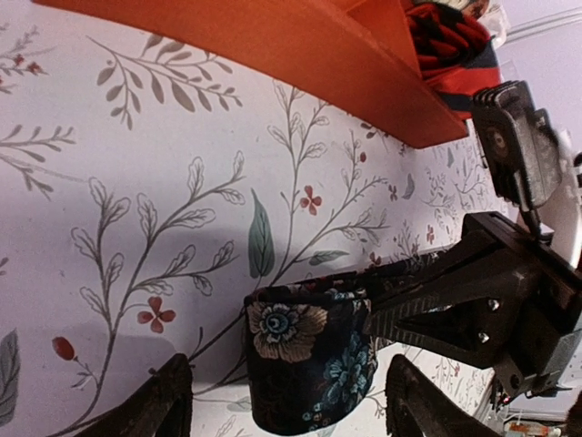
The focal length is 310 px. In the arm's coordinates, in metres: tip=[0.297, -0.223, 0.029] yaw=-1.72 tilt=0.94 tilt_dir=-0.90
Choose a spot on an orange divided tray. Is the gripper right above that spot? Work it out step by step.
Orange divided tray: pixel (344, 50)
Where the gripper would land: (289, 371)
Offset right in the picture ~ 0.019 m
Offset up in the picture ~ 0.124 m
Picture right, in the arm's axes = (cos(yaw), sin(yaw)) = (cos(-1.72), sin(-1.72)) = (-0.149, -0.989)
Picture up, in the arm's axes = (-sin(yaw), cos(yaw)) = (0.989, -0.149)
Move = offset right * picture right + offset up * picture up = 0.019 * (-0.149, -0.989) + 0.124 * (0.989, -0.149) = (0.120, -0.037) m
Goal = tip + move = (0.297, -0.223) + (0.120, -0.037) = (0.417, -0.260) m
Distance to move = sqrt(0.120**2 + (-0.037)**2) = 0.126 m
Lined up (within 0.02 m)? 0.126 >= 0.02, so no
